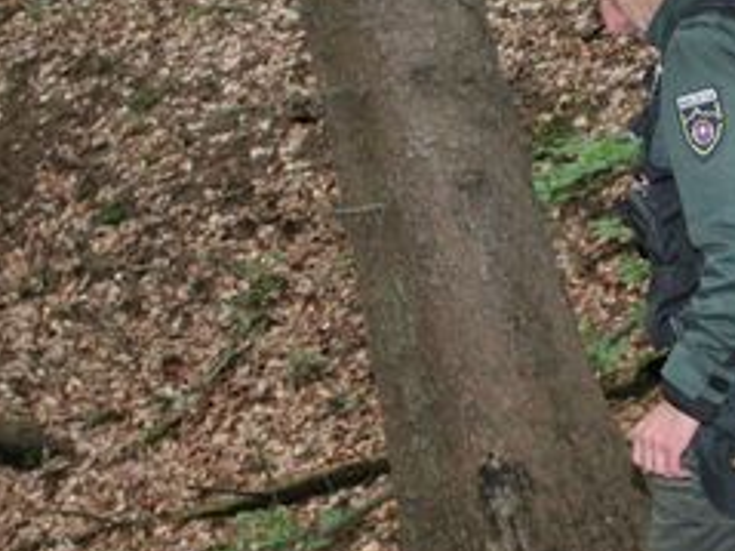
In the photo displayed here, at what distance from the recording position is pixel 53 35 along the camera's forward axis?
14138mm

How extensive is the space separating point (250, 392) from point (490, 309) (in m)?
4.23

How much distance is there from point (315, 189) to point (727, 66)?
289 inches

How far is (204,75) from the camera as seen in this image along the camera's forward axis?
12.6m

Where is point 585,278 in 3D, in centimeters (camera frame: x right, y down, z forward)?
(112, 1, 863)

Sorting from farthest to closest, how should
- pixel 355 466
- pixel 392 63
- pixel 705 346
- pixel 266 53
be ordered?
1. pixel 266 53
2. pixel 355 466
3. pixel 392 63
4. pixel 705 346

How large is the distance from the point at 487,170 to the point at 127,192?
6708mm

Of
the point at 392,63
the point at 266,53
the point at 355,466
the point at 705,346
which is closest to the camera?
the point at 705,346

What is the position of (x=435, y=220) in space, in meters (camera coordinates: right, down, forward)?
(0.21, -0.17, 5.11)

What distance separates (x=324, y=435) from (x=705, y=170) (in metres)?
5.35

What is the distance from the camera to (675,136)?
3436 millimetres

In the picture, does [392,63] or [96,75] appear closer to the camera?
[392,63]

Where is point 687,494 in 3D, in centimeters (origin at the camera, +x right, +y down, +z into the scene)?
(70, 48, 363)

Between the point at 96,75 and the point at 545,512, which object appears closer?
the point at 545,512

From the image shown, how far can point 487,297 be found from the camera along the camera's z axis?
5137 mm

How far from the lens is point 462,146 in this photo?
200 inches

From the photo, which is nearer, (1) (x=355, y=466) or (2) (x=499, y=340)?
(2) (x=499, y=340)

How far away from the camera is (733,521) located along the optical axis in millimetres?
3610

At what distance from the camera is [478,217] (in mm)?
5118

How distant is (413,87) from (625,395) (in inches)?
115

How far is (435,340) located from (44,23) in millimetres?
9987

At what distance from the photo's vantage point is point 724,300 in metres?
3.34

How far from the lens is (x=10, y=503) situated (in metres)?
9.33
